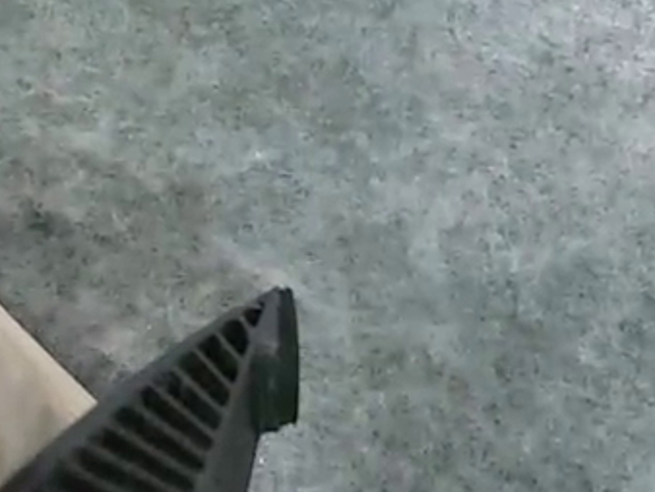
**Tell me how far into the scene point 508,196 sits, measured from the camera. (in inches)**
7.5 in, roughly.

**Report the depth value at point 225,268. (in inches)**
It's 7.0 in away.

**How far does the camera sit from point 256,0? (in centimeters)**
Roughly 19.6 cm.

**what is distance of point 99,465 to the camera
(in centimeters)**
Close to 9.6 cm.

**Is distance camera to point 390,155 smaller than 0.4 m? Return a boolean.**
True

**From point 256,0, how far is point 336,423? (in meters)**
That's roughly 0.094 m.

